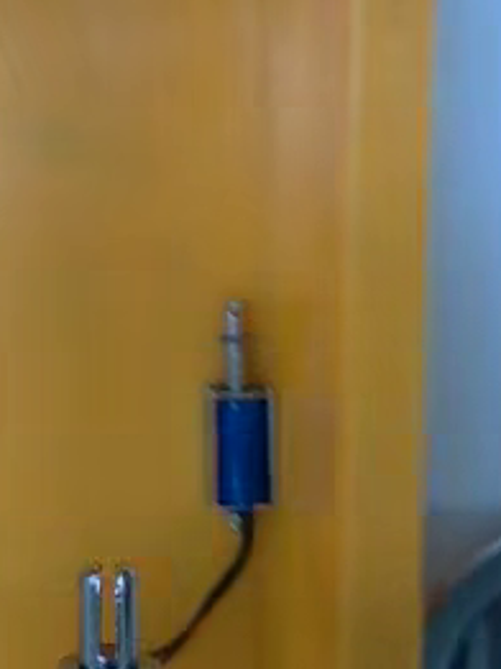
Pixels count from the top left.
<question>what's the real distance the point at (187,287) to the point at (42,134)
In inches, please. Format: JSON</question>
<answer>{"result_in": 2.0}</answer>
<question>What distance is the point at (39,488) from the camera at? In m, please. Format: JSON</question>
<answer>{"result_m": 0.254}</answer>
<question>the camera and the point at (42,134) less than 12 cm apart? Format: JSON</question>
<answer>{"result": false}</answer>
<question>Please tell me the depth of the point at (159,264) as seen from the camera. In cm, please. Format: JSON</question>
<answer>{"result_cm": 25.2}</answer>
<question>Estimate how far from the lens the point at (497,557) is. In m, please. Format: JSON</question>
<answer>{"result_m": 0.245}</answer>
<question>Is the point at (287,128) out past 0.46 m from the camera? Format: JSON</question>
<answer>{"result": false}</answer>
